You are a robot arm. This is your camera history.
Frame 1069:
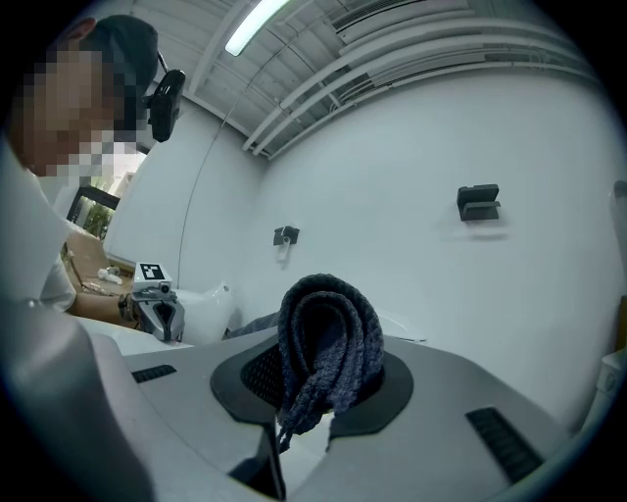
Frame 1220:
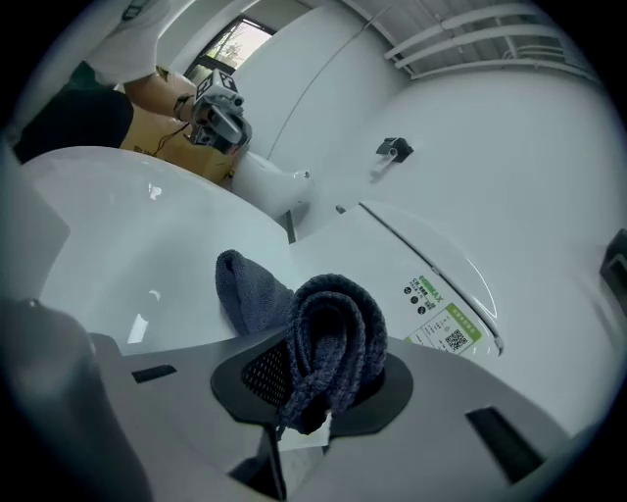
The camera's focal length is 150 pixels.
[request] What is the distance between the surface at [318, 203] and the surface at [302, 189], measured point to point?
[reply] about 0.212 m
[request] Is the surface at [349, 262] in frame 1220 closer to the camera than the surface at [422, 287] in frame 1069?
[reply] yes
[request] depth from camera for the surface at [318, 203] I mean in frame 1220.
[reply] about 1.305 m
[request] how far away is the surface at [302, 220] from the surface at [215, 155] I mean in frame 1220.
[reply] about 0.931 m
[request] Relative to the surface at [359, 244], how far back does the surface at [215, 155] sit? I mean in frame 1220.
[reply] about 0.336 m
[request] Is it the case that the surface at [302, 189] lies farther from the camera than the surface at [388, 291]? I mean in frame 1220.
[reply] yes
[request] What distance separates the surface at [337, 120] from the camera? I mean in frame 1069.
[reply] about 1.307 m
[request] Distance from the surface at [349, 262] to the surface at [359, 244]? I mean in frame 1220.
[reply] about 0.040 m
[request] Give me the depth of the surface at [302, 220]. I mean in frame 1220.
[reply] about 1.425 m
